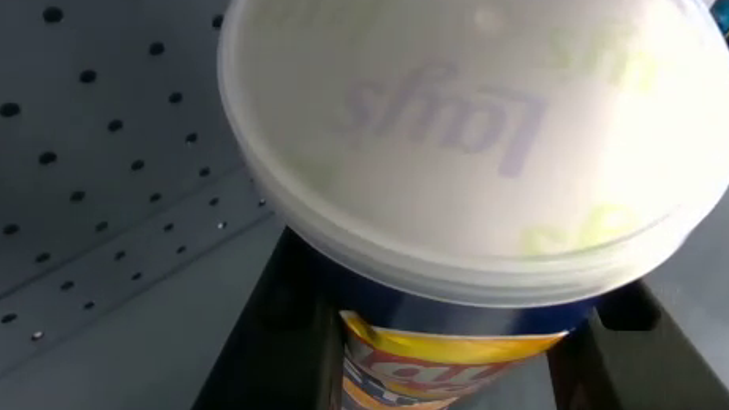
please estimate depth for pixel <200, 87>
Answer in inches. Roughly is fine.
9 in
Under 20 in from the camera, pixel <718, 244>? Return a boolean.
true
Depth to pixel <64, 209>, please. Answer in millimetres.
219 mm
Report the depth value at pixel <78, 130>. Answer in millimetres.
216 mm
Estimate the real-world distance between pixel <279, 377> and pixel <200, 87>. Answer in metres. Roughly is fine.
0.19 m
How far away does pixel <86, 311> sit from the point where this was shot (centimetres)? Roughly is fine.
26 cm
